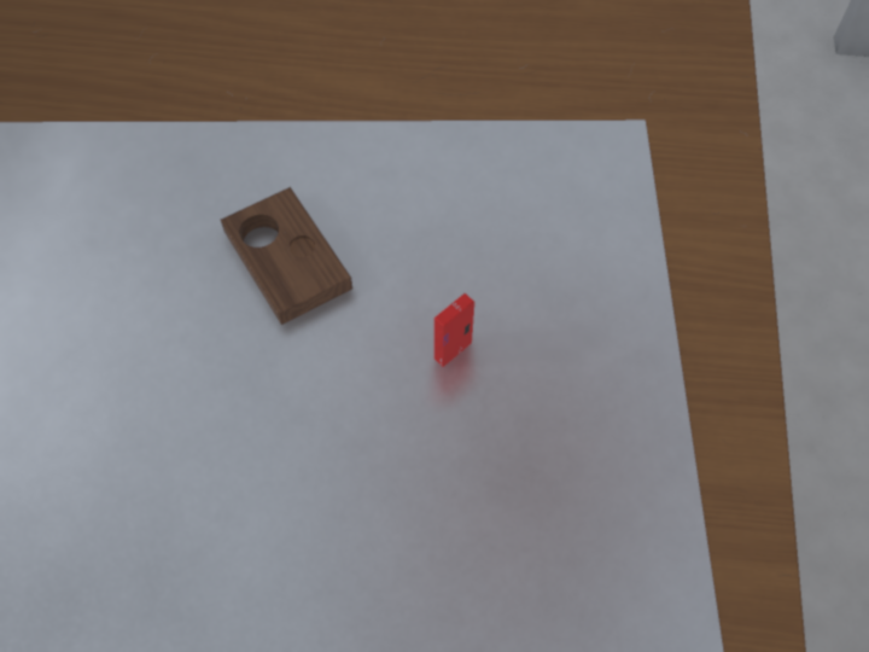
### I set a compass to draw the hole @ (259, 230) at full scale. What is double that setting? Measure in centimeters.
3

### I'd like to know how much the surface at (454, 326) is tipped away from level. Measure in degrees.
89

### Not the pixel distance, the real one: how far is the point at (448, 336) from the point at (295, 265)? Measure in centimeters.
13

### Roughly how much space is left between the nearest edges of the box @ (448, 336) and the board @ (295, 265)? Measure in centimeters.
8

